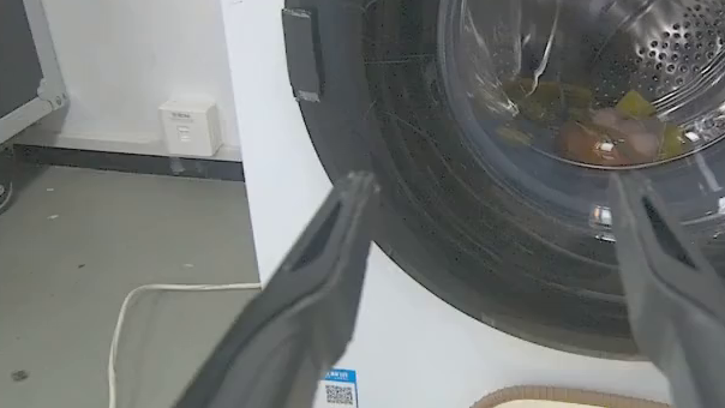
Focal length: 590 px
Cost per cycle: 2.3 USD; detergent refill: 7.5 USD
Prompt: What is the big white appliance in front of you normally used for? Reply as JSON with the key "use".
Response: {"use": "washing clothes"}

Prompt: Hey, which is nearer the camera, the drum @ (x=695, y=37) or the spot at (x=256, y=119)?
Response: The drum @ (x=695, y=37)

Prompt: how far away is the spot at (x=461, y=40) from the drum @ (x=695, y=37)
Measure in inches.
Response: 6.8 inches

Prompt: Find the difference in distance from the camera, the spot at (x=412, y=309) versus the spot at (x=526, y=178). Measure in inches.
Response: 3.0 inches

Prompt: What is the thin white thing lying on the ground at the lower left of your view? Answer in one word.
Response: Cable

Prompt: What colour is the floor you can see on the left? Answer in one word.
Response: Grey

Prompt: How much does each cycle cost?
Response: 2.3 USD per cycle

